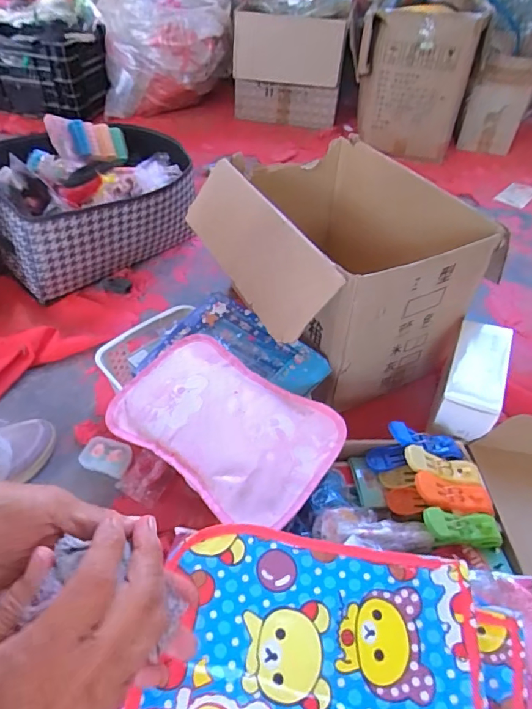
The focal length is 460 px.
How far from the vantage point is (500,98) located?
1490 mm

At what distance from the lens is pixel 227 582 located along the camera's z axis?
1.316 ft

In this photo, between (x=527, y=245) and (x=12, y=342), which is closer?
(x=12, y=342)

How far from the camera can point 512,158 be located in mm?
1554

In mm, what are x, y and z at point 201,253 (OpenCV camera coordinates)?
(-146, -230, 1048)

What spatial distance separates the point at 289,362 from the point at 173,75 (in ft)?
4.289

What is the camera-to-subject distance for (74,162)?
0.979 meters

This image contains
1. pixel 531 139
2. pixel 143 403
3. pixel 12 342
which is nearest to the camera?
pixel 143 403

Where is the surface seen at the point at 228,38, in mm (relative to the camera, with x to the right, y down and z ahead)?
(-125, -1048, 1528)

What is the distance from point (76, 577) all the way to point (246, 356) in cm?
48.2

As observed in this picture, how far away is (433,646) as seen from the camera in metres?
0.373

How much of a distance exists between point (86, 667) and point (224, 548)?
22.0cm

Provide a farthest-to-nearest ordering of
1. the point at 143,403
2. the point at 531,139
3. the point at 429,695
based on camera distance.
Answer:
the point at 531,139 → the point at 143,403 → the point at 429,695

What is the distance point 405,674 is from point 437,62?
1483mm

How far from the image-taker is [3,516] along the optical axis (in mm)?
235

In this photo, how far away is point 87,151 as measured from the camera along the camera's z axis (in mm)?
1018

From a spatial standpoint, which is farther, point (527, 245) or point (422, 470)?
point (527, 245)

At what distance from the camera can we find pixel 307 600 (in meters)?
0.398

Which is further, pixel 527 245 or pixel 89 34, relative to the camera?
pixel 89 34

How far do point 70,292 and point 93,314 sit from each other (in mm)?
77

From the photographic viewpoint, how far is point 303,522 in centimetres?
51.6

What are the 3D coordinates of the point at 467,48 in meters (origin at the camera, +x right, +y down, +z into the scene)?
(0.558, -0.848, 1.279)

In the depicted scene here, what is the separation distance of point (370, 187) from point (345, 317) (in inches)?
13.82
